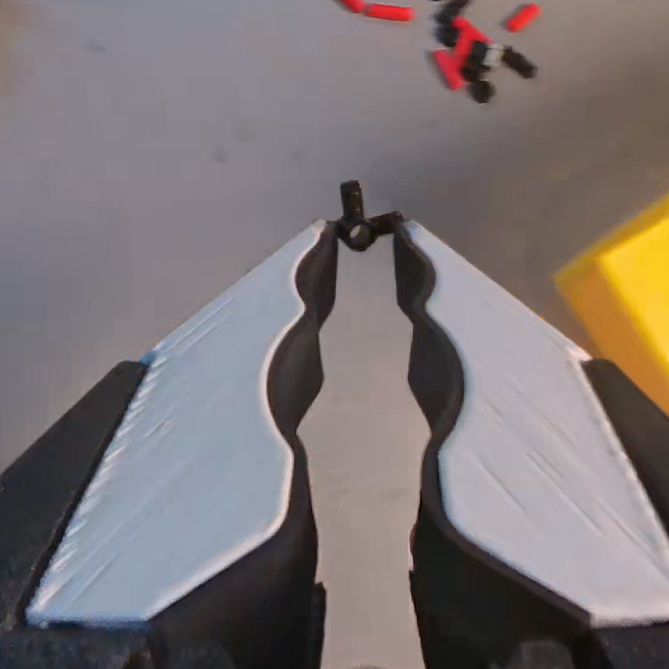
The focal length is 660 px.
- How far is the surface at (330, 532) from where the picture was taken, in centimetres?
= 20.6
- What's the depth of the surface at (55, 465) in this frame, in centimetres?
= 8.2
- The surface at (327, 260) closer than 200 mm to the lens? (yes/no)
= yes
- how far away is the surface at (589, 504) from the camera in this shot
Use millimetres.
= 74
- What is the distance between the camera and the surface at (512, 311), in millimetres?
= 104
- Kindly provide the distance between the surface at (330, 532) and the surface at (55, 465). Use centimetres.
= 13.6
